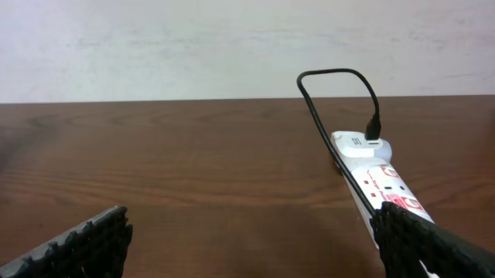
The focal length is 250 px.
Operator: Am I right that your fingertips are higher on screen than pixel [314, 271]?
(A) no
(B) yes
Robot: B
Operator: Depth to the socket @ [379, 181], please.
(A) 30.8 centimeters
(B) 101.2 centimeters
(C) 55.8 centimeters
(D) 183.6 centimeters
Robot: A
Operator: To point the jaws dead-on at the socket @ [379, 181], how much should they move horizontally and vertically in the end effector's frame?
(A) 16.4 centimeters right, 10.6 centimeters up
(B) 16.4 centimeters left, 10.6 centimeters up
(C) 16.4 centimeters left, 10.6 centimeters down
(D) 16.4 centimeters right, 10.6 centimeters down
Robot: D
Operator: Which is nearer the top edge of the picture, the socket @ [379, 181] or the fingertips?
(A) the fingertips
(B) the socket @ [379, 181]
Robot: B
